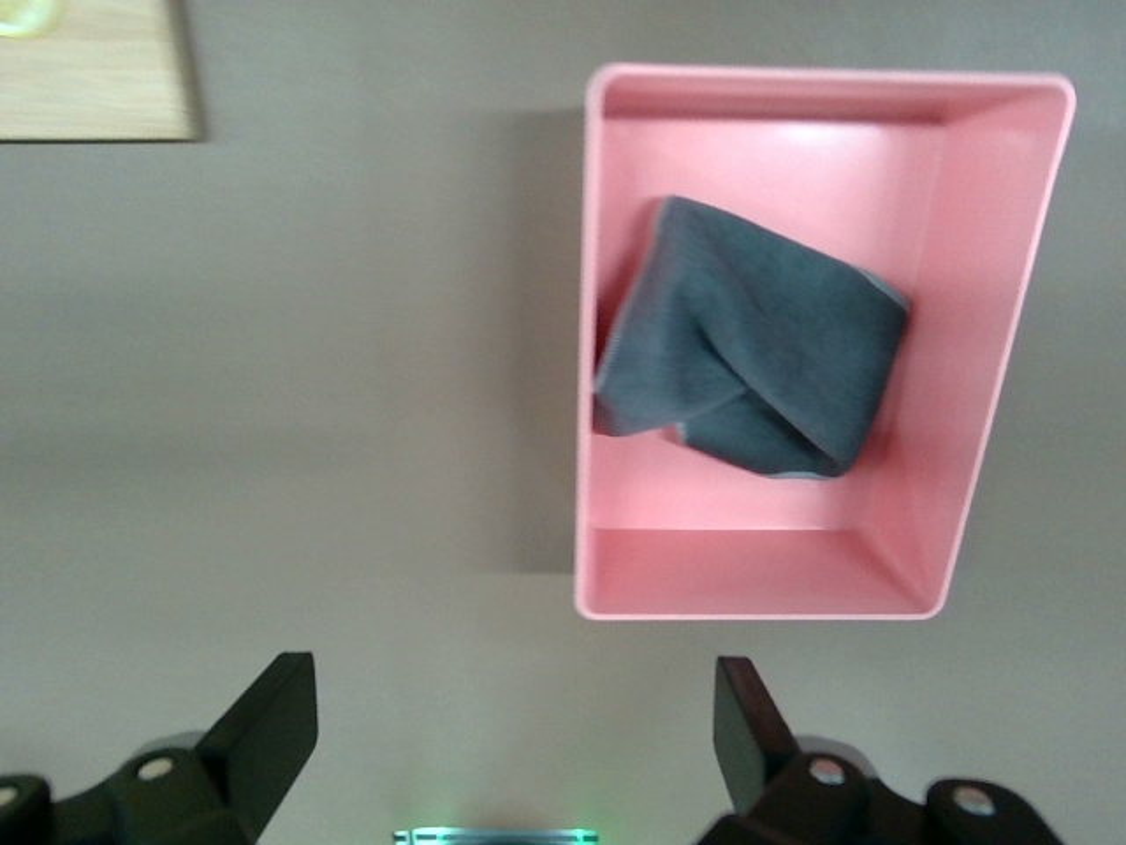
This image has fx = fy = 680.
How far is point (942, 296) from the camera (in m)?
0.441
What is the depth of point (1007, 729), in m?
0.609
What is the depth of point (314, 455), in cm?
50.1
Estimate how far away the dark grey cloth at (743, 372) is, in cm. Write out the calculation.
Real span ~ 15.7 cm
Endpoints: (713, 456), (791, 241)
Span in pixels = sqrt((791 - 713)**2 + (456 - 241)**2) = 229 px
Depth = focal length * real span / span in pixels = 680 * 15.7 / 229 = 46.6 cm
